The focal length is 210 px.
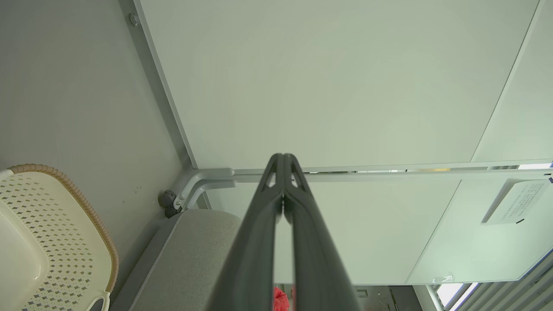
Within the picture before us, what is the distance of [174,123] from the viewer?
844mm

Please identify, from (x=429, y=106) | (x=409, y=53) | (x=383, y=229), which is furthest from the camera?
(x=383, y=229)

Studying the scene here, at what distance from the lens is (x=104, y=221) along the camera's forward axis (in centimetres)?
55.1

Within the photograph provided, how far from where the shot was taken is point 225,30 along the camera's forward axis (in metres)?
0.628

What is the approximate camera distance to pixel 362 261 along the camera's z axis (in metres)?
1.227

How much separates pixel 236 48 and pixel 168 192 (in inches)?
23.09

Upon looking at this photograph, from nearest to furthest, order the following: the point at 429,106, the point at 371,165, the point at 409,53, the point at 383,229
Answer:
1. the point at 409,53
2. the point at 429,106
3. the point at 371,165
4. the point at 383,229

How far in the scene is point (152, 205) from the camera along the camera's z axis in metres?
0.743

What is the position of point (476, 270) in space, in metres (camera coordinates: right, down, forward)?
(1.227, 0.750, 1.236)

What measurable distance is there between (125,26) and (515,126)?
1375 millimetres

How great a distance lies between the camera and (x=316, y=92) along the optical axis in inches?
28.13

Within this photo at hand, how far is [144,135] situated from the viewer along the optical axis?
711 mm

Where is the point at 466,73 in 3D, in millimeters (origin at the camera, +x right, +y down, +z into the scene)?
(598, -238, 646)

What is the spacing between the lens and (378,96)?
27.85 inches

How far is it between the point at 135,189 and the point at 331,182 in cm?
73.5

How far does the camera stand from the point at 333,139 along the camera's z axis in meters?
0.808

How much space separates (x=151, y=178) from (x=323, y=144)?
2.102 feet

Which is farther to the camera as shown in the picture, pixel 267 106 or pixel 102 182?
pixel 267 106

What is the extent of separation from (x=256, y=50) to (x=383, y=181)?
0.725 metres

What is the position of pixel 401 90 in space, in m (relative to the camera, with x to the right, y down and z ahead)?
(0.409, -0.190, 0.693)

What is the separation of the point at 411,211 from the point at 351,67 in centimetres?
75.4

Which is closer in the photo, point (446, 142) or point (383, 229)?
point (446, 142)
